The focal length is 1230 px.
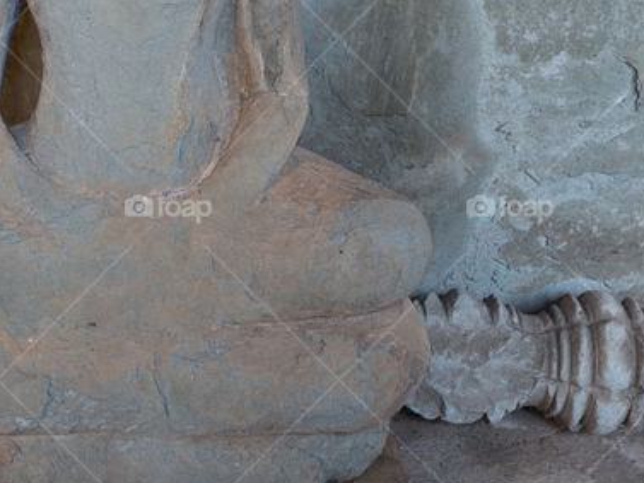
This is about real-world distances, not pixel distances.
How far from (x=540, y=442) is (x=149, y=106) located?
1446 mm

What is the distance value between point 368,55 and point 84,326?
132 centimetres

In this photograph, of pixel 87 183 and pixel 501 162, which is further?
pixel 501 162

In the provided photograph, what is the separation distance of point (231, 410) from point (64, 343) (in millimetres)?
377

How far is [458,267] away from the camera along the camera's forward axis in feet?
12.3

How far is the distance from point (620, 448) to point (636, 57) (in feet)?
3.54

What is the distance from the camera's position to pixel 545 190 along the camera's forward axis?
3704mm

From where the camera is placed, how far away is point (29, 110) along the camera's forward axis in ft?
10.8

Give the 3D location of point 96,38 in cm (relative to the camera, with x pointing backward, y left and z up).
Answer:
(-263, 49, 44)

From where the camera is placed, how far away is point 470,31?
3499 mm

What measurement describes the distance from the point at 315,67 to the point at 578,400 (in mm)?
1136

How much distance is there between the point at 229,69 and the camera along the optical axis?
9.16 ft

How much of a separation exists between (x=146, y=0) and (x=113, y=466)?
3.30ft

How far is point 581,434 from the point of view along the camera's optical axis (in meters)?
3.42

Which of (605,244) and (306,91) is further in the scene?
(605,244)

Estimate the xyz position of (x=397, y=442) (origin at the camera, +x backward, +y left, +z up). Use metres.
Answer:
(-3.30, -0.19, -0.53)

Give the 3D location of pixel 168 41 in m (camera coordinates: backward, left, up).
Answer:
(-2.66, 0.33, 0.44)

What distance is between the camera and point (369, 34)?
3.45 meters

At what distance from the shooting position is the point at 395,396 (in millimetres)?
2662

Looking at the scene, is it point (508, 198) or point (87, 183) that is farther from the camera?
point (508, 198)

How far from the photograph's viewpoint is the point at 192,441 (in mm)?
2589
